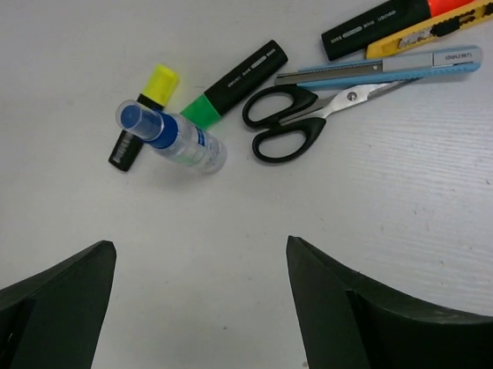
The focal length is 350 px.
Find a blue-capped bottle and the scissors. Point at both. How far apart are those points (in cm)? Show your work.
Blue-capped bottle: pixel (176, 139), depth ≈ 22.5 cm
Scissors: pixel (303, 117), depth ≈ 28.3 cm
Gap across the image ≈ 10.1 cm
Depth gap = 28.3 − 22.5 = 5.8 cm
Total distance = √(gap across the image² + depth gap²) = √(10.1² + 5.8²) = 11.6 cm
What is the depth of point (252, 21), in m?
0.306
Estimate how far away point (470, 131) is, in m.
0.245
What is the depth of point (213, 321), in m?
0.303
